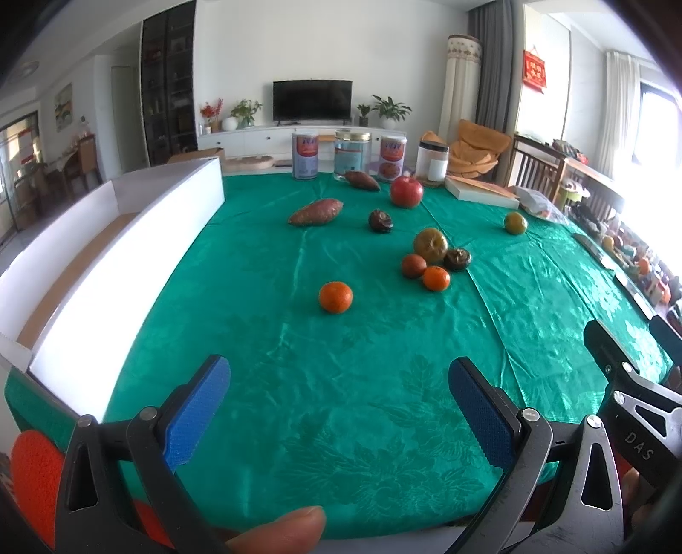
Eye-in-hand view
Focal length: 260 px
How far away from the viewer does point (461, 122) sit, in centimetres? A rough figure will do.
214 centimetres.
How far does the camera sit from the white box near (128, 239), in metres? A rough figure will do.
0.22 metres.
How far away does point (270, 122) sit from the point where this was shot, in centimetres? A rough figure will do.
261 centimetres.
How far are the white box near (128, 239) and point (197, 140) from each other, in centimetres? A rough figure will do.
306 centimetres.
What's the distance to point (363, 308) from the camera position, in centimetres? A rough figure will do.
29 centimetres.
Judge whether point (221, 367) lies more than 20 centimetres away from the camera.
No.
